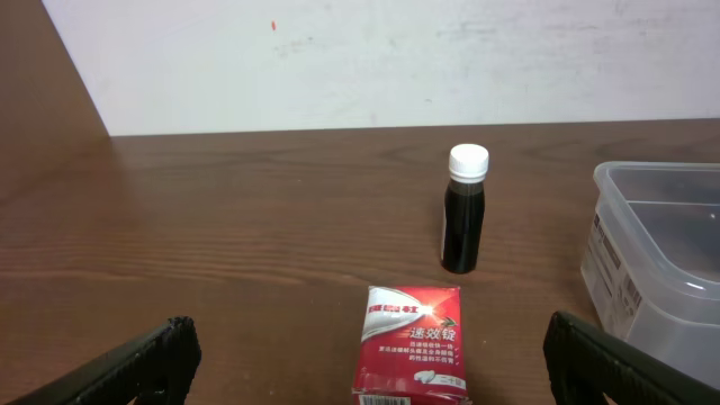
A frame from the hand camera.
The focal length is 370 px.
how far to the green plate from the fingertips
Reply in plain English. I can't spot any green plate.
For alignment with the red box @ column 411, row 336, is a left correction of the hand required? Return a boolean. false
